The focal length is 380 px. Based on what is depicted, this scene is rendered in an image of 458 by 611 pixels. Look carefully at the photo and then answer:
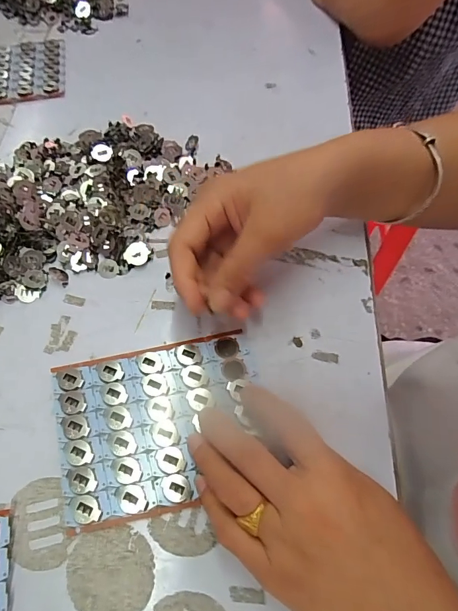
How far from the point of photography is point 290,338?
1.015ft

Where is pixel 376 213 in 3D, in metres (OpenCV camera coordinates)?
(0.107, -0.065, 0.331)

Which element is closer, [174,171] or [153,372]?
[153,372]

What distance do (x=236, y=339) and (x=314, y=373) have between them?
0.204ft

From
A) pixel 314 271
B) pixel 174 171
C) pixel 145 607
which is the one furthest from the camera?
pixel 174 171

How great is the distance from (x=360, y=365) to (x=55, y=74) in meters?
0.47

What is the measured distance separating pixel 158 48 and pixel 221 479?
1.716 ft

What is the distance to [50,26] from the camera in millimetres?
523

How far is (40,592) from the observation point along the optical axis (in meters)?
0.20

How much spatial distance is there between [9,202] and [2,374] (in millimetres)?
164

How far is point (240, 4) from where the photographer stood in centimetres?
57.0

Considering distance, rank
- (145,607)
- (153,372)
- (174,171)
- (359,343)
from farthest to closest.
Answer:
(174,171) → (359,343) → (153,372) → (145,607)

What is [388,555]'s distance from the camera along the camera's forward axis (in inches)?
7.66

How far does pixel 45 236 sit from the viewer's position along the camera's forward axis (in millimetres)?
323

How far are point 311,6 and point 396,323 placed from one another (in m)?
0.89

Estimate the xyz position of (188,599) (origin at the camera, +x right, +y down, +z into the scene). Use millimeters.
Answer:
(-25, 176, 209)

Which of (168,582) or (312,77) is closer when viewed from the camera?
(168,582)

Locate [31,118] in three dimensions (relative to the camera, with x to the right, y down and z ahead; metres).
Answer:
(-0.225, -0.206, 0.422)

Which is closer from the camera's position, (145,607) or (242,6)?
(145,607)

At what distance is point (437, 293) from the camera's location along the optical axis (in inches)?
52.12

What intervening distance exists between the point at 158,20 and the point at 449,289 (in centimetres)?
113.4

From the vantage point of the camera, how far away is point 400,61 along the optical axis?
2.081ft

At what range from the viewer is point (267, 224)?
0.26m
